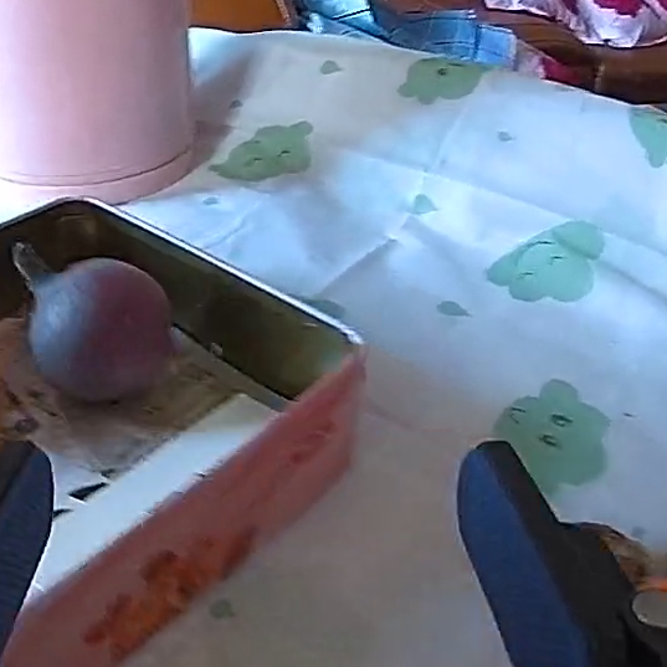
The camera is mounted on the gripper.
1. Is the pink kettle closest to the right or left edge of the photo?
left
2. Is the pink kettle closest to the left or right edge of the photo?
left
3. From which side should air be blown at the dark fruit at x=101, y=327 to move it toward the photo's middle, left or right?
left
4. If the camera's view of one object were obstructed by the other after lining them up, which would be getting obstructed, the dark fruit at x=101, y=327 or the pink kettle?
the pink kettle
